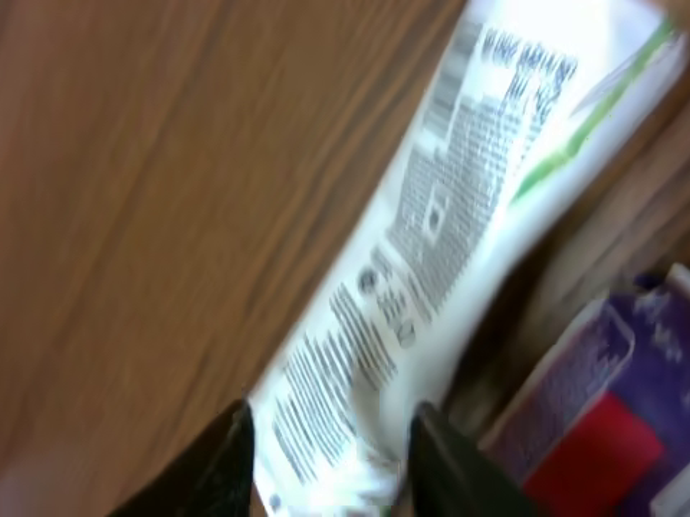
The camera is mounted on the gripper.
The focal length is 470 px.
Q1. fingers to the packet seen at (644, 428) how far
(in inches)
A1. 2.2in

